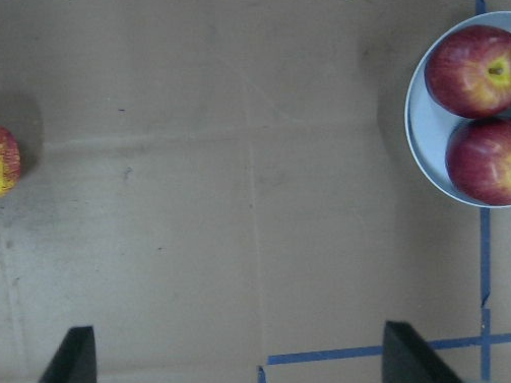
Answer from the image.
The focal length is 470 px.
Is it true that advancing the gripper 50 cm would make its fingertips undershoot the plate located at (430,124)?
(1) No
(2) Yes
1
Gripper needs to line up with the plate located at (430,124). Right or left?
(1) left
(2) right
2
